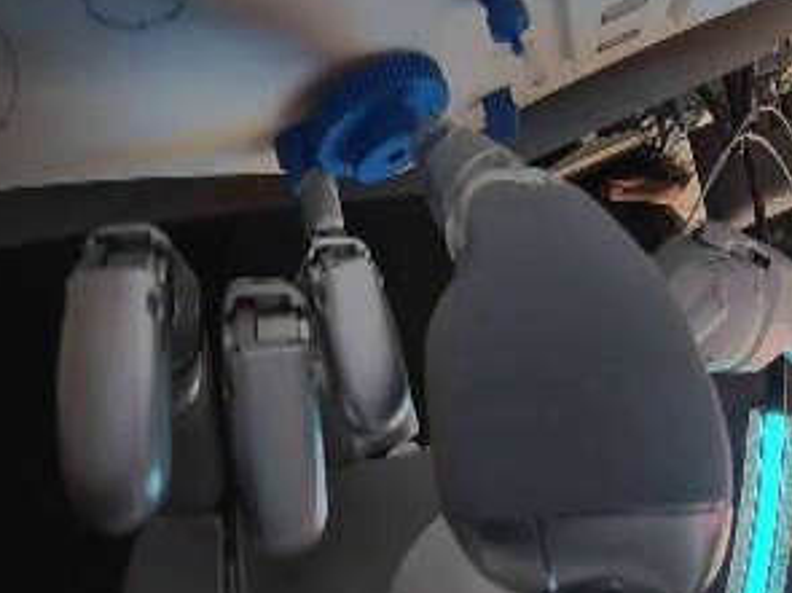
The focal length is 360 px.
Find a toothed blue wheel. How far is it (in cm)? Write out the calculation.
Position in the image: (363, 124)
Edges: (326, 170), (434, 62)
Apparent size = √((434 - 326)² + (170 - 62)²) = 153 px
Real size ≈ 5.7 cm
Depth = focal length × real size / apparent size = 360 × 5.7 / 153 = 13.4 cm
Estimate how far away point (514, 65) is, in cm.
18.3
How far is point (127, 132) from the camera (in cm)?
9.4
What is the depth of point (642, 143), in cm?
134.4
